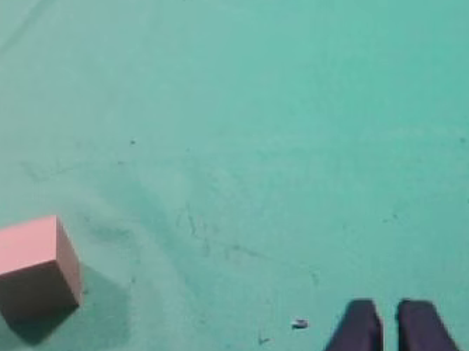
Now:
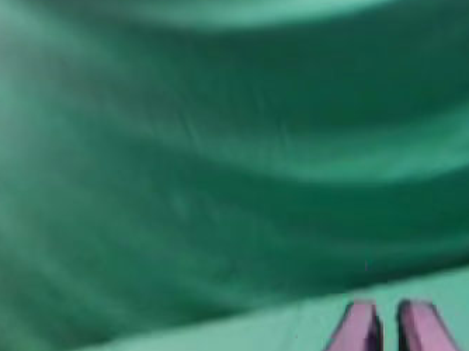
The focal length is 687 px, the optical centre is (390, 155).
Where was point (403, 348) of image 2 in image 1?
on the gripper
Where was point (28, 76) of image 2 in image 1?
out of view
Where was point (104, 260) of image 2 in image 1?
out of view
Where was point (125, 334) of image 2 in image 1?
out of view
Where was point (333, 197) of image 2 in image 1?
out of view
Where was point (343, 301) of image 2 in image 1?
out of view
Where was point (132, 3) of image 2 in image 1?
out of view
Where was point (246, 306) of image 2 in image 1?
out of view
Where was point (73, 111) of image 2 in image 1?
out of view
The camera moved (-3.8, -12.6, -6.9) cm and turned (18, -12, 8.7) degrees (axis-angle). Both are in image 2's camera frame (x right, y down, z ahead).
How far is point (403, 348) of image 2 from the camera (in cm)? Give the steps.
In image 1: it moves with the camera, so can't triangulate
Depth by eye ≈ 9.7 cm
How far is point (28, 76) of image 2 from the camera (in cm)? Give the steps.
In image 1: out of view, so can't triangulate
Depth by eye ≈ 72.5 cm
